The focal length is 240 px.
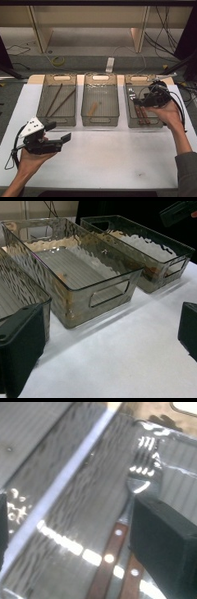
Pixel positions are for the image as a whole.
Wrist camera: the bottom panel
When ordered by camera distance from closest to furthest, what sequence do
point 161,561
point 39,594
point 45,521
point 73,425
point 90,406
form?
point 161,561 → point 45,521 → point 39,594 → point 73,425 → point 90,406

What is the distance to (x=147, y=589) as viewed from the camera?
0.224 meters

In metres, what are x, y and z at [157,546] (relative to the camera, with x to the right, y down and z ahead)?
(0.020, 0.016, 0.088)

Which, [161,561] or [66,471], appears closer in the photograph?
[161,561]

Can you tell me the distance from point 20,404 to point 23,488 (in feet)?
0.582

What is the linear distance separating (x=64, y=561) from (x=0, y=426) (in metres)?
0.203

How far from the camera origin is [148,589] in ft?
0.737

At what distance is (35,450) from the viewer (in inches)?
7.69

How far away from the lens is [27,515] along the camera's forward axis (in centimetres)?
24.1

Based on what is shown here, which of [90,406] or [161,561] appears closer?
[161,561]

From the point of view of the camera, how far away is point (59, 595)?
21.5 centimetres

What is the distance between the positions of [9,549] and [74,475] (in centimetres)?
10.9

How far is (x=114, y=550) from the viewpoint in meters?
0.237

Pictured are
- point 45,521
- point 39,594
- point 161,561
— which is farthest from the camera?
point 39,594

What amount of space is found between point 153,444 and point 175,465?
3.6 centimetres

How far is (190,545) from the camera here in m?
0.074

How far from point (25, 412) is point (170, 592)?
30.5cm

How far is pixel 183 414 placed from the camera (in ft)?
0.949

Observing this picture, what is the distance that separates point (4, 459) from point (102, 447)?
0.130 m

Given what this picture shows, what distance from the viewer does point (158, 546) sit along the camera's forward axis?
8.7cm

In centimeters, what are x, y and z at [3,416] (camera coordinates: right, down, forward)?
(-13.2, -11.8, 30.9)

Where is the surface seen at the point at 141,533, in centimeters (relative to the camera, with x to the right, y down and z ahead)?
(1.6, 1.3, 9.8)

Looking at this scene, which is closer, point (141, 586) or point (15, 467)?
point (141, 586)
